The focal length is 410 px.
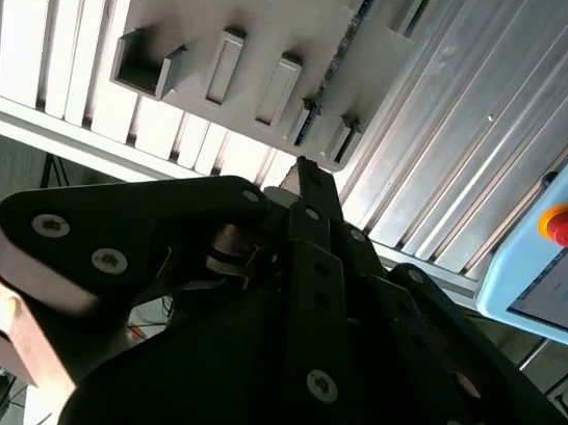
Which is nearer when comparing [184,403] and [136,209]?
[184,403]

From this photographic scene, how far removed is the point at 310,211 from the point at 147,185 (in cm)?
4.9

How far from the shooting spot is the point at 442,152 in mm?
365

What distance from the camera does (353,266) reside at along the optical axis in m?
0.114

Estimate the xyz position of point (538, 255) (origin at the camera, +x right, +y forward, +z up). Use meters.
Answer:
(0.235, 0.380, -0.039)

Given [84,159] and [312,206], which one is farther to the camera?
[84,159]

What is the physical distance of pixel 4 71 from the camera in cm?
33.6

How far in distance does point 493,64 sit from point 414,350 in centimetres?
31.4

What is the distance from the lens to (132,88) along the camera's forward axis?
29.7 cm

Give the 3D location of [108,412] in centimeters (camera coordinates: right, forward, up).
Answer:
(-2.4, 5.6, -2.8)

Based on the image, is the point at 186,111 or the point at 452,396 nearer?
the point at 452,396

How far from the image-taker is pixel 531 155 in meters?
0.365

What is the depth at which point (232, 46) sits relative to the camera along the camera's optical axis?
12.13 inches

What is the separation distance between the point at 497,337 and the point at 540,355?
24.2 centimetres

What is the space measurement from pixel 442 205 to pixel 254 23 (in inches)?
9.29

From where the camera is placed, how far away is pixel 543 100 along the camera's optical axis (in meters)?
0.339

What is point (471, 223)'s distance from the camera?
1.324ft

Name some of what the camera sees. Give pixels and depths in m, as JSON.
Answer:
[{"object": "narrow dark strip", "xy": [349, 35], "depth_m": 0.311}]
